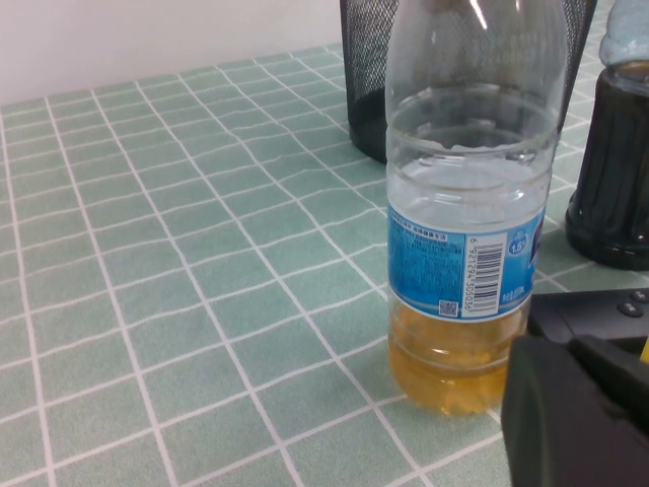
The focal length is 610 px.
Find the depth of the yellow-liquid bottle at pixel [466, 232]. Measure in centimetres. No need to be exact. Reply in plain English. Roughly 23cm from the viewpoint.
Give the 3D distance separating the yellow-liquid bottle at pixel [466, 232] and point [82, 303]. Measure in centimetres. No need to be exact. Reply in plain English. I'd say 25cm.
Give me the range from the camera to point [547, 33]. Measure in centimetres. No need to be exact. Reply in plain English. Close to 21cm.
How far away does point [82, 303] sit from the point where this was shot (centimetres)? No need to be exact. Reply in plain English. 38cm from the camera.
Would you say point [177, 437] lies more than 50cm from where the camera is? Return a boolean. false
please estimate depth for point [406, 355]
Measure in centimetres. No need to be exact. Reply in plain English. It's 29cm away.
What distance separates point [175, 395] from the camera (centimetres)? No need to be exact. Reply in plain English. 31cm or so.
